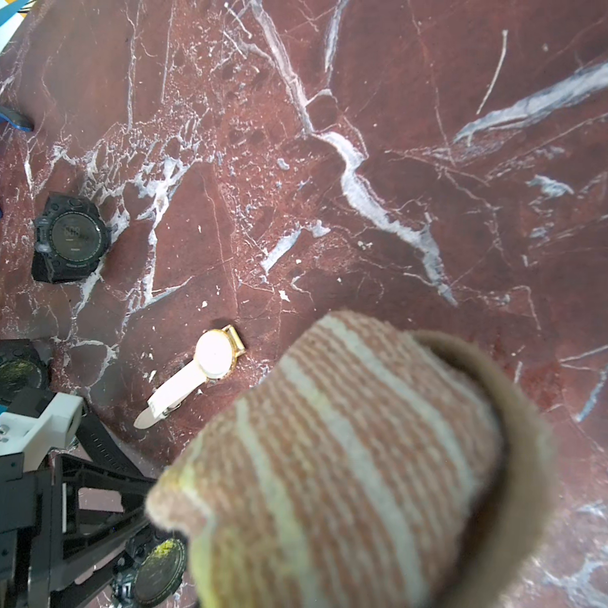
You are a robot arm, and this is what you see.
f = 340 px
(1) To aim straight at the black watch at (159,576), how far up or down in the gripper's own frame should the gripper travel? I need it in mm.
Solution: Down 172mm
(2) What distance is the black watch at (159,576) from the camera at? I need it in mm.
Solution: 231mm
(3) Sideways adjustment for the black watch at (159,576)? I need it in mm.
Solution: Left 79mm
